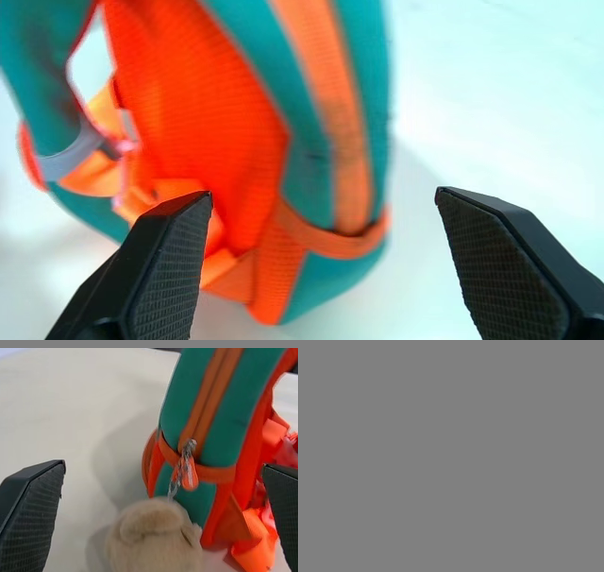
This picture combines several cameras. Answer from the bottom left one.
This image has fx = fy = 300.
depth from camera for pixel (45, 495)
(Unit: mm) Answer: Roughly 85 millimetres from the viewpoint.
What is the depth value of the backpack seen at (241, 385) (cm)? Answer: 15.4 centimetres or so.
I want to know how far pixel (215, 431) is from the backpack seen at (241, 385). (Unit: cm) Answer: Approximately 2.9 centimetres.
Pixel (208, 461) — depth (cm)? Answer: Estimated at 17.8 centimetres.
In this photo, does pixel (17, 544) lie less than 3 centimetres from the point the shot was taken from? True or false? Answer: false
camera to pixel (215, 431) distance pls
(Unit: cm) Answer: Somewhere near 17.0 centimetres.
